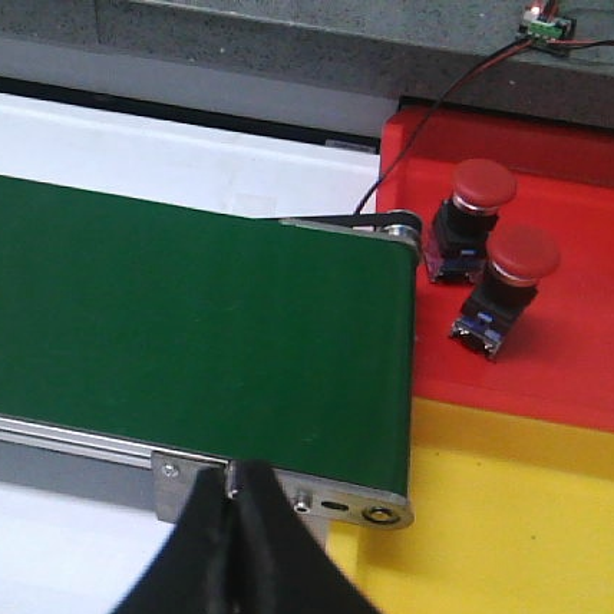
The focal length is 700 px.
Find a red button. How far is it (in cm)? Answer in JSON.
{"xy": [482, 182], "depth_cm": 40.9}
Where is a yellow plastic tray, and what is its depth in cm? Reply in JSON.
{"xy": [540, 570], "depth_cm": 34.8}
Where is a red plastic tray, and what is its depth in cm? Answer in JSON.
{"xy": [597, 357], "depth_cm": 42.9}
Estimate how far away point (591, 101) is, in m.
0.467
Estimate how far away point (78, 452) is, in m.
0.317
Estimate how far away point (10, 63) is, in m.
0.557
